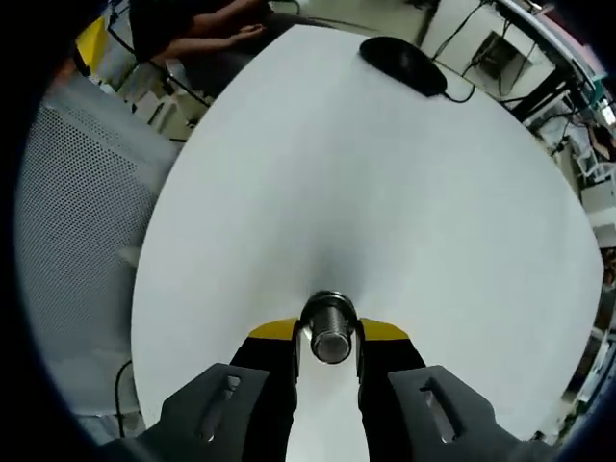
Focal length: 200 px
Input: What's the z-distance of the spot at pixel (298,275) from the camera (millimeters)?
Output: 151 mm.
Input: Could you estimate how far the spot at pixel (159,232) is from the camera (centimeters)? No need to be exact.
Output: 16 cm.
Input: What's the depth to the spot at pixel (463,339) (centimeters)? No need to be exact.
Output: 14 cm.
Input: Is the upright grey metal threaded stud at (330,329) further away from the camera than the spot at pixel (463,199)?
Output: Nope.
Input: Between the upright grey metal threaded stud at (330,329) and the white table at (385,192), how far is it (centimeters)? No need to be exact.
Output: 11 cm.
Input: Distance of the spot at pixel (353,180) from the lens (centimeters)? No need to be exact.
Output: 16 cm.
